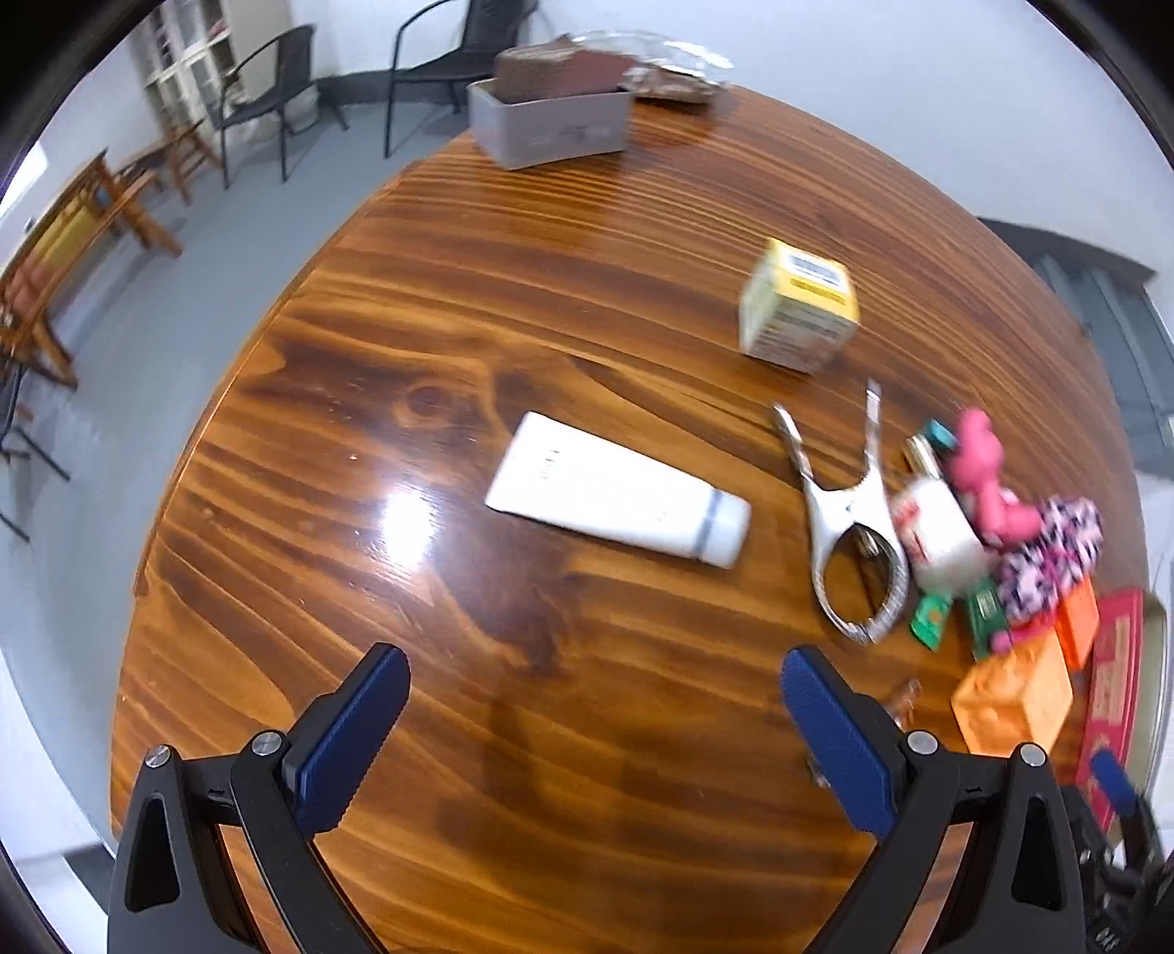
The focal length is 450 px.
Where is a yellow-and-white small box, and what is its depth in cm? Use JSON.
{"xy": [797, 312], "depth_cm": 18.4}
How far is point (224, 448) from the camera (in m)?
0.182
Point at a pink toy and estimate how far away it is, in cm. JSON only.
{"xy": [976, 475], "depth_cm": 17.3}
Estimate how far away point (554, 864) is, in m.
0.146
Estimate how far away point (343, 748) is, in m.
0.071
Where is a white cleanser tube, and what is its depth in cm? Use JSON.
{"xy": [560, 475], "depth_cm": 19.4}
